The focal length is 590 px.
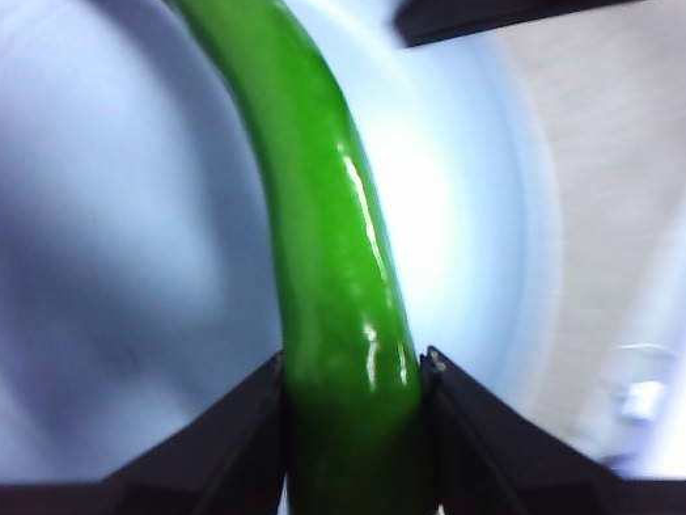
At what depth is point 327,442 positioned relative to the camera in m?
0.110

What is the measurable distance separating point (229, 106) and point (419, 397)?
0.499 ft

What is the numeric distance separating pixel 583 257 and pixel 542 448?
274 millimetres

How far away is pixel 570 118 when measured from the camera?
36.3 centimetres

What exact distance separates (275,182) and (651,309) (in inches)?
11.48

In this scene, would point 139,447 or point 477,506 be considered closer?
point 477,506

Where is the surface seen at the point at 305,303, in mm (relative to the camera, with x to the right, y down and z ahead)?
(-7, 9, 117)

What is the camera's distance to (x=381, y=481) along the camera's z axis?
108mm

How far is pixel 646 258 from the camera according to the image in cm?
34.9

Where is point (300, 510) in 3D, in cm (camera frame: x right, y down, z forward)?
(-0.8, 4.8, 11.4)

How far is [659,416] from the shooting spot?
32.5 cm

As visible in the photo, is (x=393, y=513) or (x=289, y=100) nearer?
(x=393, y=513)

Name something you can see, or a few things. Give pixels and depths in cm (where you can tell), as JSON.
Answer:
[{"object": "pepper", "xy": [324, 260], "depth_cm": 11.7}, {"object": "plate", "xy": [88, 260]}]

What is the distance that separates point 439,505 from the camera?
0.114m

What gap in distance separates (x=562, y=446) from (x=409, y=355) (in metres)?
0.035

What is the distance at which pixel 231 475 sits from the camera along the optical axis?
0.087 meters

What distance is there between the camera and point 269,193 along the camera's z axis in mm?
129

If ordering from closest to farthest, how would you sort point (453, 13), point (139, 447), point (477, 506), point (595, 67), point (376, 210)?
point (477, 506), point (376, 210), point (453, 13), point (139, 447), point (595, 67)
